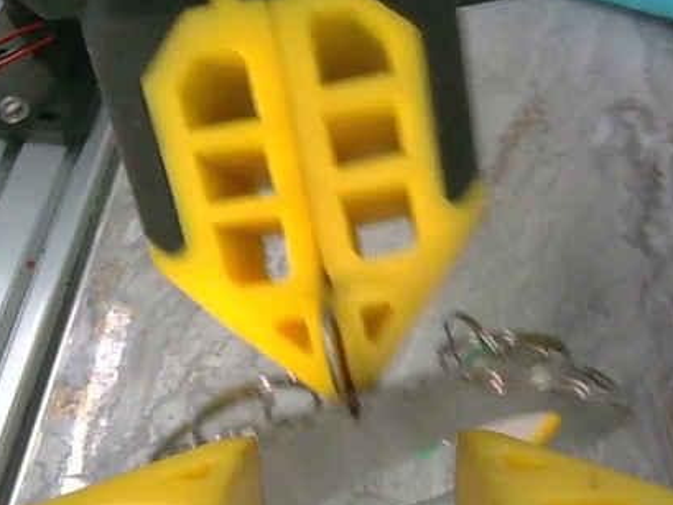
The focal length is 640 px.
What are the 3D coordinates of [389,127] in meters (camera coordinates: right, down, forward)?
(0.008, -0.018, 0.093)

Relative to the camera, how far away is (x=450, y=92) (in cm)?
8.9

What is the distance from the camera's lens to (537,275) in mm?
303

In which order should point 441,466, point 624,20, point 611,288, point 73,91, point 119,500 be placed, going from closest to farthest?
1. point 119,500
2. point 441,466
3. point 611,288
4. point 73,91
5. point 624,20

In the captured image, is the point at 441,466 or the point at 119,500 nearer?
the point at 119,500

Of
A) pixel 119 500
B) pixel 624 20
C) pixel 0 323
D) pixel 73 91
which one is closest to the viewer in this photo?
pixel 119 500

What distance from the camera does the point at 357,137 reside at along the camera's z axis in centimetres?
9.4

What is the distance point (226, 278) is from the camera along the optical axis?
0.097 metres

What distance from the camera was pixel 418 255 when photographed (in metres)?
0.095

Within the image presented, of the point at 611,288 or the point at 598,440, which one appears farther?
the point at 611,288

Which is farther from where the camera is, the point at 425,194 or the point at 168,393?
the point at 168,393

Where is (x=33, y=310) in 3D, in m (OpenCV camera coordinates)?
(-0.131, 0.025, 0.281)

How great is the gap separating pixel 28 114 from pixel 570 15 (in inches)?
12.74

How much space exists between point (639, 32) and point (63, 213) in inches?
13.96

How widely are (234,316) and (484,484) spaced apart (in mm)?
44

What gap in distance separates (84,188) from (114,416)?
116 millimetres

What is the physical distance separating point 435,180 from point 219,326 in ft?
0.670

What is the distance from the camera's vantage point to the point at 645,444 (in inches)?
10.46

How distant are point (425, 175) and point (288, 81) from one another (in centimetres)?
2.3

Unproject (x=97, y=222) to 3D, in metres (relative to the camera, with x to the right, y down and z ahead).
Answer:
(-0.113, -0.014, 0.305)

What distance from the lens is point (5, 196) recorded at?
1.014 ft

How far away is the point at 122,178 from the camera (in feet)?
1.038

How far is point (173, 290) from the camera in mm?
288
